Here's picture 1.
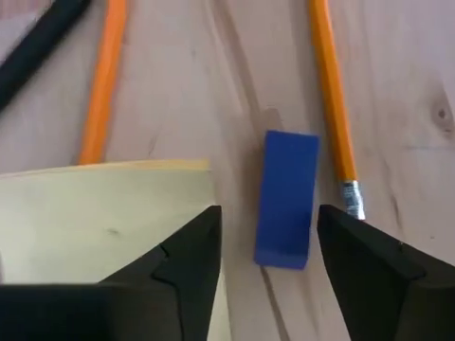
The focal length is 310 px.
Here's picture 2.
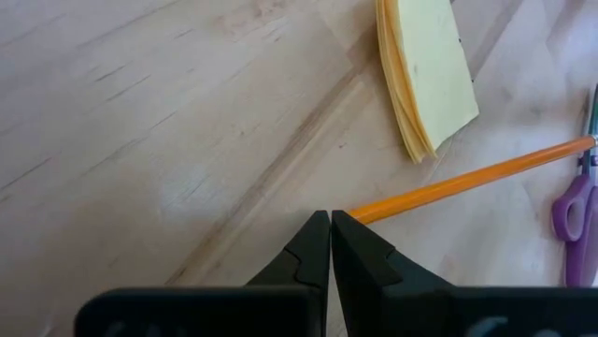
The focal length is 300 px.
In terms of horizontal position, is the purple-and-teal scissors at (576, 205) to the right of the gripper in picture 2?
Yes.
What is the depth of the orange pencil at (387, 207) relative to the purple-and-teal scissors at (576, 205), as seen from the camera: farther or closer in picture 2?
closer
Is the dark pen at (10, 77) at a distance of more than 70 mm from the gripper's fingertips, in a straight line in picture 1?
Yes.
